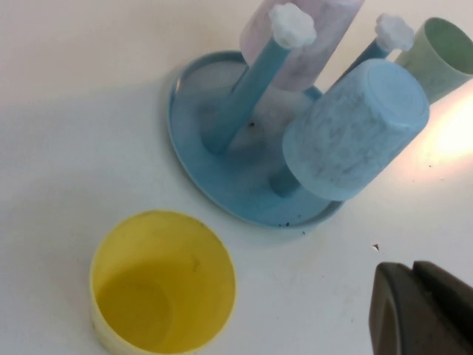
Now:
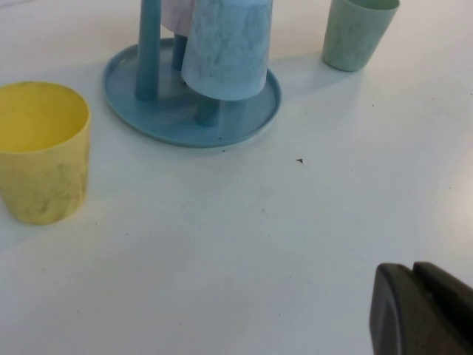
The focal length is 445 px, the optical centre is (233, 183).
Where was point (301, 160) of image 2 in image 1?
[376, 246]
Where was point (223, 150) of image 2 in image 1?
[302, 230]
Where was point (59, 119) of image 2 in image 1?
[171, 240]
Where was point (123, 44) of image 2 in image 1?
[173, 55]
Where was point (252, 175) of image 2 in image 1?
[334, 267]
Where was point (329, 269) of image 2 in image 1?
out of view
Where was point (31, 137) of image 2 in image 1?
[128, 253]
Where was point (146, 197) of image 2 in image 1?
[237, 304]
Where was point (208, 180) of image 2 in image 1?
[293, 276]
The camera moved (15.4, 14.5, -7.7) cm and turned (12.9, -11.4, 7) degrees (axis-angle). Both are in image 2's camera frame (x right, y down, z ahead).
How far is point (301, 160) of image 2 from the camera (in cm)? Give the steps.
In image 1: (376, 246)
Lens distortion: small
Without the rotation = (376, 246) rotated by (-12.9, 11.4, -7) degrees = (509, 338)
Shift in x = 509 - 301 = 208 px
Pixels from centre = 509 - 233 = 276 px
Depth = (focal length * move right - pixels from centre * move ahead) / shift = (445 * 15.4 - 276 * (-7.7)) / 208 = (6853 - (-2125.2)) / 208 = 8978.2 / 208 = 43.2 cm
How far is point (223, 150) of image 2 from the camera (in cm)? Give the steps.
In image 1: (302, 230)
Lens distortion: small
Without the rotation = (302, 230) rotated by (-12.9, 11.4, -7) degrees = (416, 326)
Shift in x = 416 - 223 = 193 px
Pixels from centre = 416 - 233 = 183 px
Depth = (focal length * move right - pixels from centre * move ahead) / shift = (445 * 15.4 - 183 * (-7.7)) / 193 = (6853 - (-1409.1)) / 193 = 8262.1 / 193 = 42.8 cm
